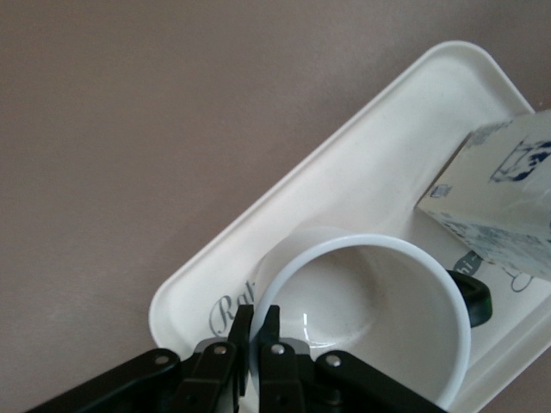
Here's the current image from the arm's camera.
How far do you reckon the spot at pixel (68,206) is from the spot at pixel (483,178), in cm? About 26.9 cm.
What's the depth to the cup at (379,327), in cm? About 21.4 cm.
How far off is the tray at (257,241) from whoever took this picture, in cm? About 23.7 cm.
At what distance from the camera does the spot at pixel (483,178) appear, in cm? About 19.3 cm.
